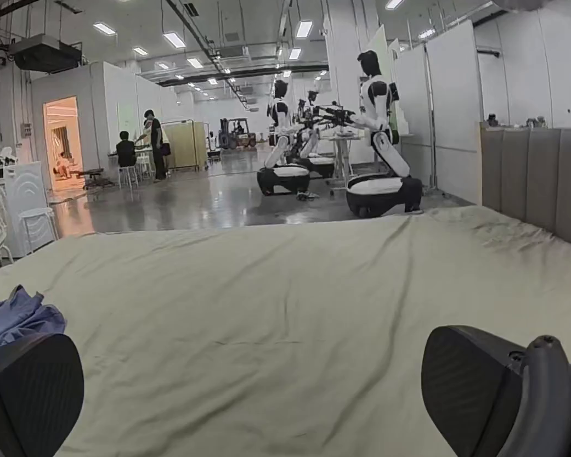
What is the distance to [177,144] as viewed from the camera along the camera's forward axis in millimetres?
7637

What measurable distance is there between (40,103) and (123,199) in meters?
4.316

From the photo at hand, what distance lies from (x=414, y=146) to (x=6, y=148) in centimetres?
479.5

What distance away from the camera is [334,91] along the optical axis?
6.087 meters

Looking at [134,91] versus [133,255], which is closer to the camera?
[133,255]

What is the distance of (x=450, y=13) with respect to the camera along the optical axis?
729.2cm

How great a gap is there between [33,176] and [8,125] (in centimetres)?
548.6

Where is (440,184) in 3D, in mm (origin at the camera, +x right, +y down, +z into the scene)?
(1872, -475, 3472)

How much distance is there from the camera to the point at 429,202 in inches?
128.46

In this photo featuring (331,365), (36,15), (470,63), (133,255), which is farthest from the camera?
(36,15)

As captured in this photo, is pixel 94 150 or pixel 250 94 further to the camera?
pixel 250 94

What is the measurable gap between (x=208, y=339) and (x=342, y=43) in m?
6.683

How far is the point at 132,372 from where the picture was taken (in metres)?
0.449

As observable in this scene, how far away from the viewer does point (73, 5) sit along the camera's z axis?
548.0cm

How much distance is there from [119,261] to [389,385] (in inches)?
34.61

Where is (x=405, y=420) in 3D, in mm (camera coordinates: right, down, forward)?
(164, 259, 355)

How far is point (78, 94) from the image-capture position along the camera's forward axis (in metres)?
5.982

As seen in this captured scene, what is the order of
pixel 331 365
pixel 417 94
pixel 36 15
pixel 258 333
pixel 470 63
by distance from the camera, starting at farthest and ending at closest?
pixel 36 15 → pixel 417 94 → pixel 470 63 → pixel 258 333 → pixel 331 365

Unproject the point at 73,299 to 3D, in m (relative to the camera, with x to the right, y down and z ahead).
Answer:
(-0.537, 0.203, 0.672)

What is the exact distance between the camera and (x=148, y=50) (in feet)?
23.943

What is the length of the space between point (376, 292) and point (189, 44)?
9.030 metres

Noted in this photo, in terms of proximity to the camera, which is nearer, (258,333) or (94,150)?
(258,333)

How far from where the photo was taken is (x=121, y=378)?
430 mm
